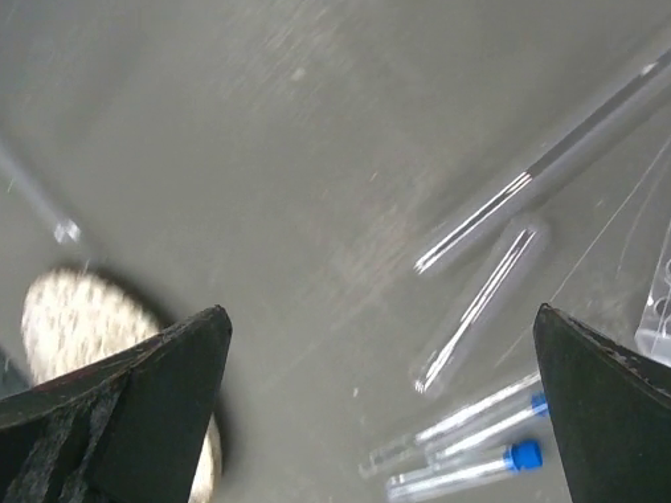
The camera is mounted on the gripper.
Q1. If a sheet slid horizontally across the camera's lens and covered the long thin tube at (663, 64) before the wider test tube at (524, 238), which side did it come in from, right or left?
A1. right

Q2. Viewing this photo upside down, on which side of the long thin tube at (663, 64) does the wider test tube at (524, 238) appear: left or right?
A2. right

